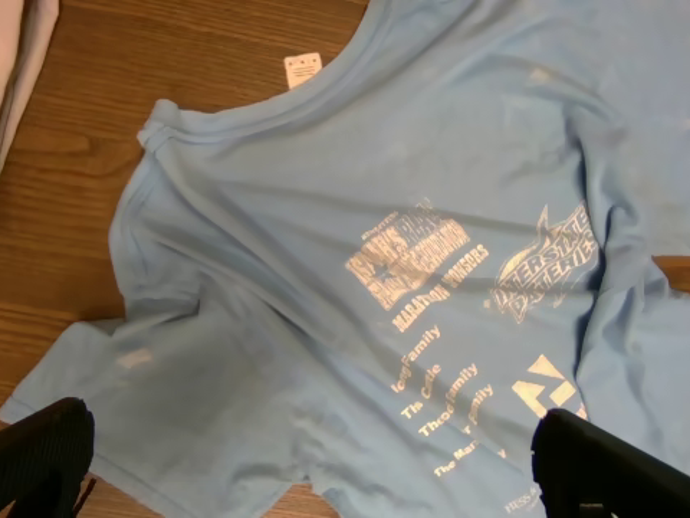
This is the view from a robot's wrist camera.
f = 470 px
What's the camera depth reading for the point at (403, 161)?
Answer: 13.7 inches
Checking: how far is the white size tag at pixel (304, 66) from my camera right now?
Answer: 13.1 inches
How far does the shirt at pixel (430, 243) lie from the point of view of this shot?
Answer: 13.9 inches
